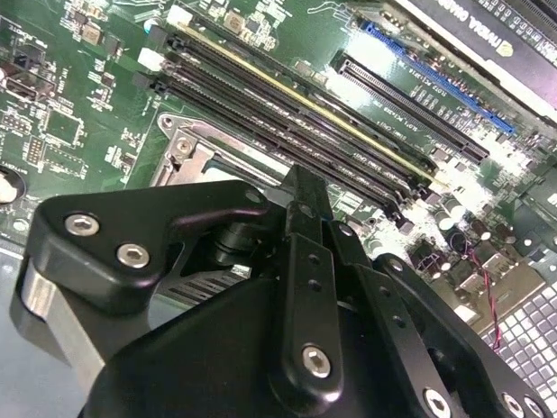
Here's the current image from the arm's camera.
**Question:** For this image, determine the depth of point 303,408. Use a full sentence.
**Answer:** Point 303,408 has a depth from the camera of 6.1cm.

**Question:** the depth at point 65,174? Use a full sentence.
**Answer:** The distance from the camera to point 65,174 is 19.5cm.

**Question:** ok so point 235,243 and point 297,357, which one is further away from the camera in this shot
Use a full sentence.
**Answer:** Between point 297,357 and point 235,243, the one that lies farther from the camera is point 235,243.

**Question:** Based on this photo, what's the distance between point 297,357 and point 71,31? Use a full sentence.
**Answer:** The vector from point 297,357 to point 71,31 has a length of 17.2cm.

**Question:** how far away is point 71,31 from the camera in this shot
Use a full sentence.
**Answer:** The range from the camera to point 71,31 is 15.8cm.

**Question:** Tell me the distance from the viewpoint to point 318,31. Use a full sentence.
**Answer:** Looking through the camera, point 318,31 is about 15.9cm away.

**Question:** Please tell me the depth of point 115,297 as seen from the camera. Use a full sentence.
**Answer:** The depth of point 115,297 is 6.8cm.

